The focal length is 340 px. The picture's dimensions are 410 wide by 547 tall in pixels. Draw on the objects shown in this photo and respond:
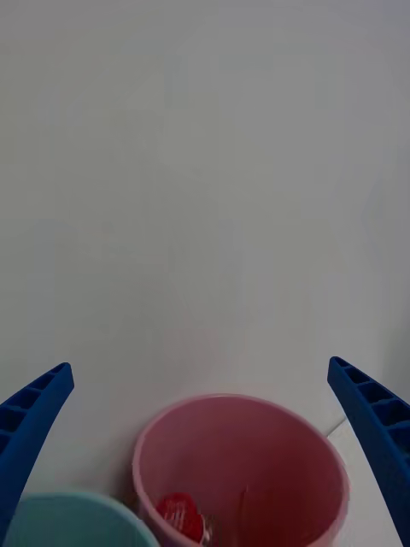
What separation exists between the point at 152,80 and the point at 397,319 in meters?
0.67

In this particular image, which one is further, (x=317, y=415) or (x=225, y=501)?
(x=317, y=415)

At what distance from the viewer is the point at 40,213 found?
0.21 meters

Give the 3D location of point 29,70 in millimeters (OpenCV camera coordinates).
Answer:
(-100, -117, 190)

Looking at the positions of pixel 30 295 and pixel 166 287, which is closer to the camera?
pixel 30 295

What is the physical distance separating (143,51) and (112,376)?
24.2 centimetres

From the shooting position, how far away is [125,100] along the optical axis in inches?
9.07

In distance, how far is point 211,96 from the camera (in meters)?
0.28

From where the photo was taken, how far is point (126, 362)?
0.28 meters

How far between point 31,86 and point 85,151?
4.5cm

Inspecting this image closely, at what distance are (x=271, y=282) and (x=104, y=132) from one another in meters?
0.24

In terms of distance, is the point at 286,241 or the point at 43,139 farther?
the point at 286,241

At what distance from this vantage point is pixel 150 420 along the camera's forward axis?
0.31m

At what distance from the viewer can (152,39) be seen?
233mm

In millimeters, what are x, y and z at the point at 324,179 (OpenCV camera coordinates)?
(148, -119, 412)

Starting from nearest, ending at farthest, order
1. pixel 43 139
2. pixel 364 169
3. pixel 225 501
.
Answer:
pixel 43 139 < pixel 225 501 < pixel 364 169

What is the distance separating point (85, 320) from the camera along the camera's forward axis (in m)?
0.24

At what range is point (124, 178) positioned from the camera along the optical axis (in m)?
0.24

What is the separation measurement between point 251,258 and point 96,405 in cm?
20.3

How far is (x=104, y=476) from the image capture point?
28.7 cm

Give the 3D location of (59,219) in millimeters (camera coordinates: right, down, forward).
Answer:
(-94, -36, 217)

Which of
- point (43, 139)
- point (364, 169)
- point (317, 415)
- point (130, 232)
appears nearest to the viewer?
point (43, 139)

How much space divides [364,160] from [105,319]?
0.41 metres
